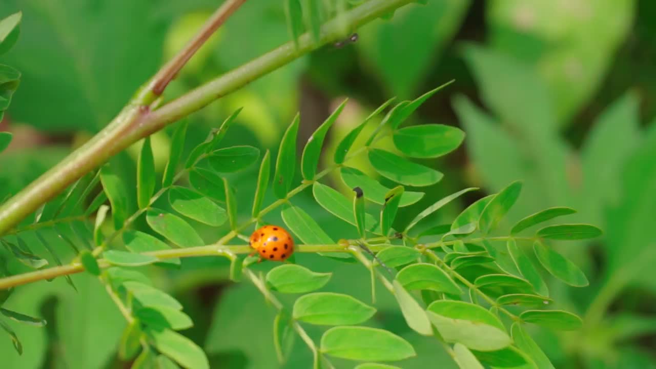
Q: Estimate the physical length of the small oval leaf near (365,344) from the picture.
A) 53 millimeters B) 13 millimeters C) 27 millimeters
A: B) 13 millimeters
Q: Estimate how far from the lens the ladybug shell near (272,243) is.
A) 254 millimeters B) 153 millimeters
A: B) 153 millimeters
Q: Hey, how wide's the small oval leaf near (365,344)? I need it in millimetres.
A: 5 millimeters
Q: Report the point-to-point distance between the small oval leaf near (365,344) and the ladybug shell near (272,243). I need it in millimetres.
A: 21 millimeters
